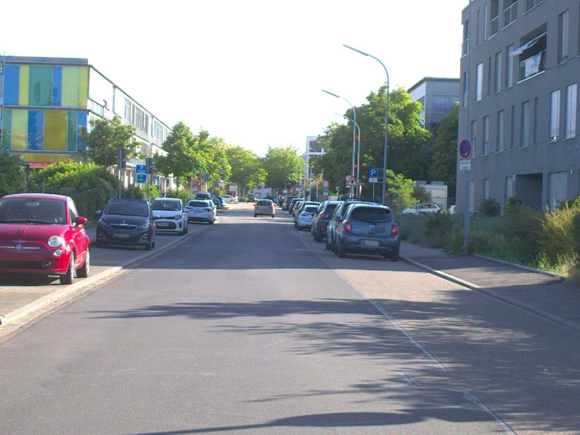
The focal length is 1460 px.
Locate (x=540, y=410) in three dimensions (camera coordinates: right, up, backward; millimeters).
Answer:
(1910, -1465, -11138)

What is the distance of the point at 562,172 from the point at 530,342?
55922 mm

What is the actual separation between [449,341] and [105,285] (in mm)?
9677

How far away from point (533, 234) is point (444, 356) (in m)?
25.4

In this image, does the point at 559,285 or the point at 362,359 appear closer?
the point at 362,359

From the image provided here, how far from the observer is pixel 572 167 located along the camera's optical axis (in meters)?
68.8

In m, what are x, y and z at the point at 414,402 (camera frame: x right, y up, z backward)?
(0.96, -1.41, -11.24)

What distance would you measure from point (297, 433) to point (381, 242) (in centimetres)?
3033

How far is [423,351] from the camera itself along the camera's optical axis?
15.1 meters

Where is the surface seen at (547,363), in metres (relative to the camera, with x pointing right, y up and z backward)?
(2.57, -1.45, -14.61)

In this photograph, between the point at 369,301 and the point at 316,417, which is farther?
the point at 369,301

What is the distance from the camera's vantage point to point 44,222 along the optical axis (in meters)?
24.2

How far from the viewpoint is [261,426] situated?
9718 mm

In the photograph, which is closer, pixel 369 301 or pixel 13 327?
pixel 13 327

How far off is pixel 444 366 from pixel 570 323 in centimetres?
646

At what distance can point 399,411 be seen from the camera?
10.6 m

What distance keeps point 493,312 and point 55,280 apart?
804 centimetres

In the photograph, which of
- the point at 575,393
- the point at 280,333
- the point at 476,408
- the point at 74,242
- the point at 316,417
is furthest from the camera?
the point at 74,242

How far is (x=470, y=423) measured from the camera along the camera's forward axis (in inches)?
401

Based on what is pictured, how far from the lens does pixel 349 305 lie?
21.0 metres

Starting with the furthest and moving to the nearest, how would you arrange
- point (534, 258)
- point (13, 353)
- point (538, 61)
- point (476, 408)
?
point (538, 61)
point (534, 258)
point (13, 353)
point (476, 408)

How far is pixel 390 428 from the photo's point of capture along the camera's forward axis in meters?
9.81

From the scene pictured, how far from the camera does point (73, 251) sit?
78.0ft
